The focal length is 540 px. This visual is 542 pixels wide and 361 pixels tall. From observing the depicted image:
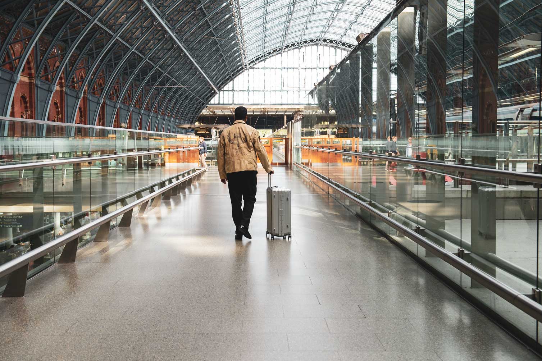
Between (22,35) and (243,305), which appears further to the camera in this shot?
(22,35)

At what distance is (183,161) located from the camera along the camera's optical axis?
14923 mm

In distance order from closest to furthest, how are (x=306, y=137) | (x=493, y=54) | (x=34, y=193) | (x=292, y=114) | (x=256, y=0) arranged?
(x=493, y=54) < (x=34, y=193) < (x=306, y=137) < (x=256, y=0) < (x=292, y=114)

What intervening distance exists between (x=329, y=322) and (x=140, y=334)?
1284mm

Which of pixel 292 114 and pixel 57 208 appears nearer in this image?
pixel 57 208

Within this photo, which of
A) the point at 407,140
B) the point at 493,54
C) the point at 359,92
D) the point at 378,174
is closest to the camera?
the point at 493,54

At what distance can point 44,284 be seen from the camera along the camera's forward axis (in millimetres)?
4758

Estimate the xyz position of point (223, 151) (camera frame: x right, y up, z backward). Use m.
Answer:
(-0.63, 0.39, -7.22)

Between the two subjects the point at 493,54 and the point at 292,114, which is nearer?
the point at 493,54

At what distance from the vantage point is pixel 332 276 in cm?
512

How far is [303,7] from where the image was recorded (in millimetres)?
53336

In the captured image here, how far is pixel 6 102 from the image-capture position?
20229mm

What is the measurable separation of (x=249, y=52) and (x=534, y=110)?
197 feet

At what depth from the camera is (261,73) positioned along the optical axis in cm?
7028

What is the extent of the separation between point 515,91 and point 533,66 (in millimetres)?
280

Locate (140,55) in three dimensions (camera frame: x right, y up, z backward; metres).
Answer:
(-7.83, 7.50, -32.54)

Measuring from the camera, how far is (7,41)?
19211 millimetres

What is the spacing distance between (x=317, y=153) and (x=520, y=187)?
11855 mm

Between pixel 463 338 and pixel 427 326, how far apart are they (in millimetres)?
279

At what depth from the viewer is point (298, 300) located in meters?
4.32

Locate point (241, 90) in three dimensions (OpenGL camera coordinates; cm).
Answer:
(-380, 1164, -7001)

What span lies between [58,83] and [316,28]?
4245 cm

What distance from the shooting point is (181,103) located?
2342 inches
